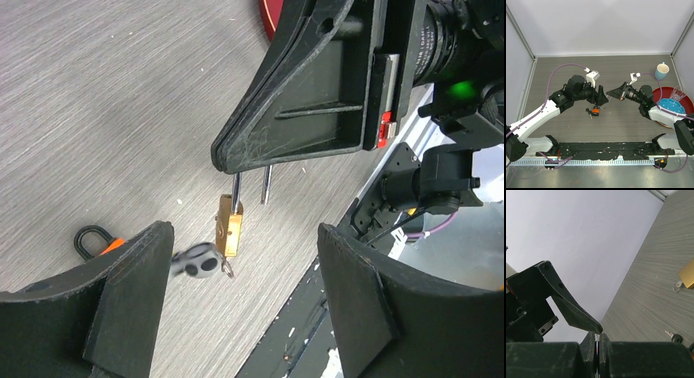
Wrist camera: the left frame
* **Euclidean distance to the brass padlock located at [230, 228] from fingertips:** 2cm.
